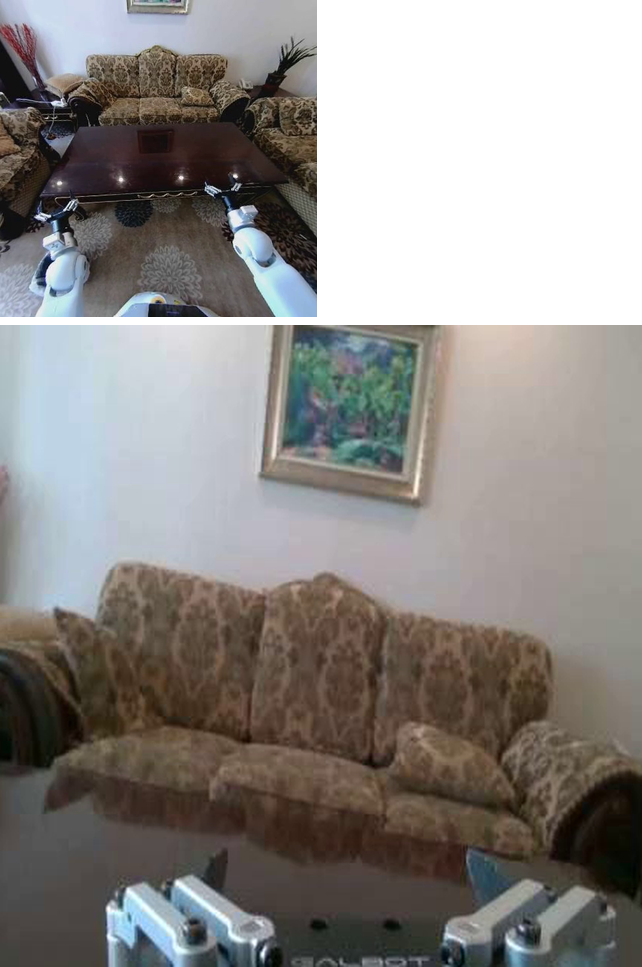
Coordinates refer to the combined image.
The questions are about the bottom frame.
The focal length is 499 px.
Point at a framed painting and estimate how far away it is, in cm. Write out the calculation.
Pixel: (349, 405)
Edges: (267, 400), (433, 415)
Apparent span = sqrt((433 - 267)^2 + (415 - 400)^2) = 167 px
True span ≈ 81.1 cm
Distance from the camera = focal length * true span / apparent span = 499 * 81.1 / 167 = 242.3 cm
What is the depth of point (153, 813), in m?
1.11
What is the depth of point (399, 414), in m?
2.42
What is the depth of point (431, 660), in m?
2.19
